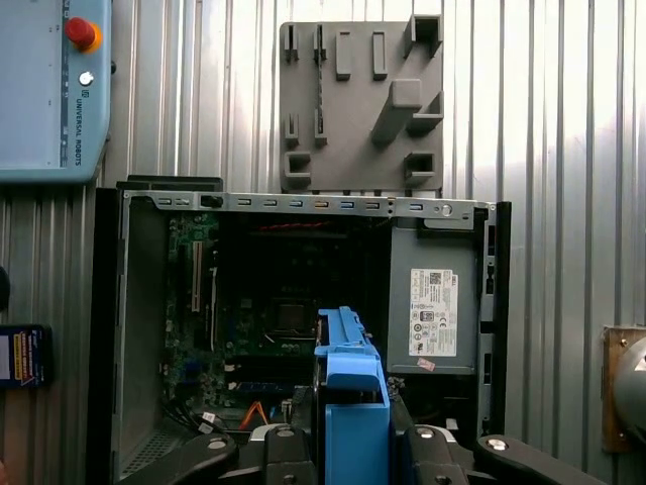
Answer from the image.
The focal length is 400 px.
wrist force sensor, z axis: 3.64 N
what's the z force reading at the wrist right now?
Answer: 3.64 N
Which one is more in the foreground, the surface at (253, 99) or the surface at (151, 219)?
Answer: The surface at (151, 219) is closer.
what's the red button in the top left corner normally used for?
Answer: it's an emergency stop, used to halt the robot quickly.
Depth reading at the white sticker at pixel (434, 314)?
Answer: Its depth is about 36 cm.
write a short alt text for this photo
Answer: a robot gripper holds a blue part over an open desktop computer case on a ribbed metal surface.
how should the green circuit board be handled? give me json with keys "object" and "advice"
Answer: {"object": "green circuit board", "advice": "cut the power first, guard against static and avoid pressing on the components"}
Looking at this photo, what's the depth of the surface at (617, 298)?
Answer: 52 cm from the camera.
